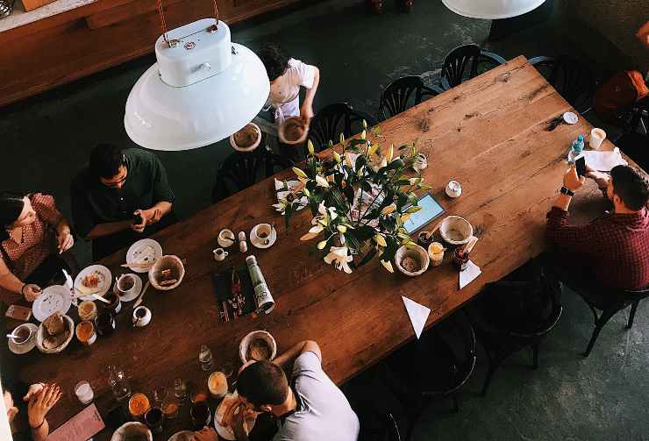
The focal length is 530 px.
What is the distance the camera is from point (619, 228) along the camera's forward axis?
284cm

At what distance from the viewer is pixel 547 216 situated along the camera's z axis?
307cm

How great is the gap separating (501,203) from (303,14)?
350 cm

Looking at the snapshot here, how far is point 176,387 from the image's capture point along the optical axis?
2568 mm

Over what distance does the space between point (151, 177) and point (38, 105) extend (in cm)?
240

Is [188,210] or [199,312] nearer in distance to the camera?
[199,312]

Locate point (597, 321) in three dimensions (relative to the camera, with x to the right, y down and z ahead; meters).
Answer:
(1.68, 0.62, 3.26)

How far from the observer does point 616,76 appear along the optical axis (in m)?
4.07

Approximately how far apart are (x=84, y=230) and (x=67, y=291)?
49 centimetres

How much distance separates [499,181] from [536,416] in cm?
150

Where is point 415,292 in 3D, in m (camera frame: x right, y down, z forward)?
(0.50, 0.39, 2.91)

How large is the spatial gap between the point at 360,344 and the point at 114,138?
10.3 ft

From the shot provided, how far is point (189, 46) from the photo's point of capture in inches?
64.6

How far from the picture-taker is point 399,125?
357 cm

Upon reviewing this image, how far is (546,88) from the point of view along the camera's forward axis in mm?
3740

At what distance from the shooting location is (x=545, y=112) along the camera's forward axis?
11.9 ft

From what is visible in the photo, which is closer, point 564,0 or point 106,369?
point 106,369

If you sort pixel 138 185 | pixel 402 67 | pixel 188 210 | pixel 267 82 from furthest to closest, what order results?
pixel 402 67 → pixel 188 210 → pixel 138 185 → pixel 267 82

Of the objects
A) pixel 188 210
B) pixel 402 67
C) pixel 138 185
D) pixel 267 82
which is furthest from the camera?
pixel 402 67

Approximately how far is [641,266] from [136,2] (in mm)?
4370

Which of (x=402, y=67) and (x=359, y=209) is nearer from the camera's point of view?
(x=359, y=209)

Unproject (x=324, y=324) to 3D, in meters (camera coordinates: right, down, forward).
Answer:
(0.00, 0.55, 2.80)

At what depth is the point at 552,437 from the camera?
3.26m
